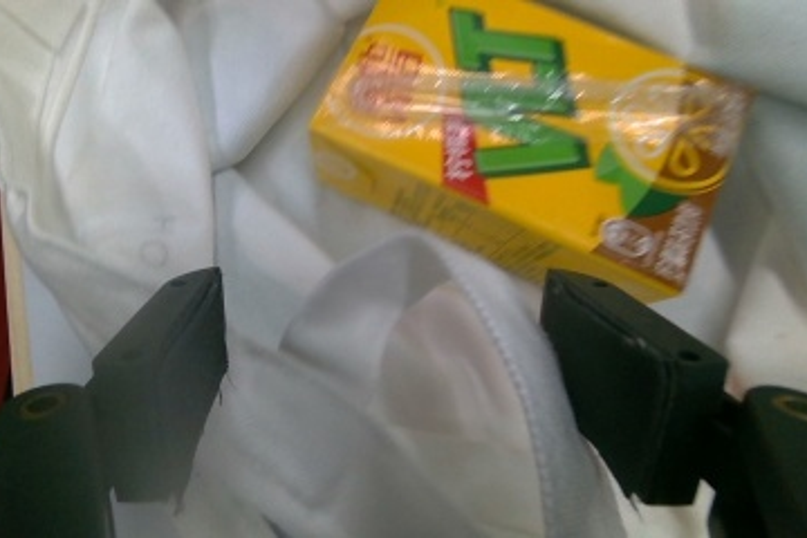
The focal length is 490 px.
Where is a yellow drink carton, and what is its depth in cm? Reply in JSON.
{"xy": [518, 128], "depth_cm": 13.3}
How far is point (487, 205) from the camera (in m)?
0.130
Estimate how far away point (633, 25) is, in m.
0.144
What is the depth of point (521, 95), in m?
0.135
